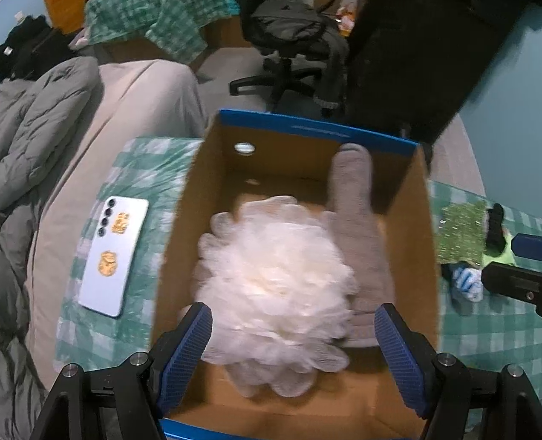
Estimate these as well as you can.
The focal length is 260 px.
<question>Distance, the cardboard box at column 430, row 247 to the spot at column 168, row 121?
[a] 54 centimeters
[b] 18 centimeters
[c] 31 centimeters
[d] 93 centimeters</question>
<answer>d</answer>
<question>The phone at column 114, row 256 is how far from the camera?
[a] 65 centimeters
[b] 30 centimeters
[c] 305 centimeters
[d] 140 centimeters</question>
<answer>b</answer>
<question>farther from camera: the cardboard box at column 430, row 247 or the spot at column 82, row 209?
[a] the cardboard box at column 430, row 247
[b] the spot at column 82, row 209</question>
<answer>b</answer>
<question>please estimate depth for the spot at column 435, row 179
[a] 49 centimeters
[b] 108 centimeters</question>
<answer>b</answer>
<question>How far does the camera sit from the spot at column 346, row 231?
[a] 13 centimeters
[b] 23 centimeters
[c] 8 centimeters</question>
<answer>b</answer>
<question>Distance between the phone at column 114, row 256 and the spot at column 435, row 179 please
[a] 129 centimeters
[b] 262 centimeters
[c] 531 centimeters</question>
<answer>a</answer>
